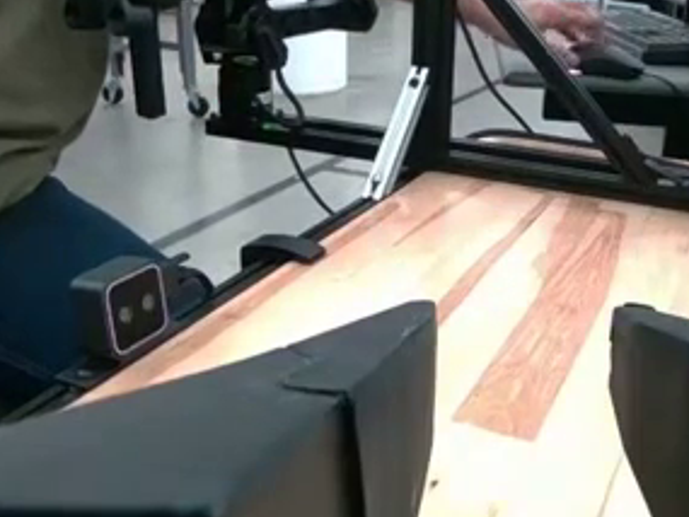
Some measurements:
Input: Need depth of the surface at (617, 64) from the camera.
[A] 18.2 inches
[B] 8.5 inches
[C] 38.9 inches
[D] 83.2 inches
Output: [C] 38.9 inches
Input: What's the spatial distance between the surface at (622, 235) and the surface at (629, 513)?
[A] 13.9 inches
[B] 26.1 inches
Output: [A] 13.9 inches
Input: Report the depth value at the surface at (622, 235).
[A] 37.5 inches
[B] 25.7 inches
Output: [B] 25.7 inches
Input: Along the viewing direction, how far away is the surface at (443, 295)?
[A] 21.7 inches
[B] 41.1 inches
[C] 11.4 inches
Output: [A] 21.7 inches
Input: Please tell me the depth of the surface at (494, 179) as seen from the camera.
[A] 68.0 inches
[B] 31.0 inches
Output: [B] 31.0 inches
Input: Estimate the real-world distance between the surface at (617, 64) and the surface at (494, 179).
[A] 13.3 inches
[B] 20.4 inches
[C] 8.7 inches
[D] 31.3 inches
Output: [A] 13.3 inches
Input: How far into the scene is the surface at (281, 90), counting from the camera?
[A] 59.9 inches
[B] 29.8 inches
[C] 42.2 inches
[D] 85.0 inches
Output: [C] 42.2 inches
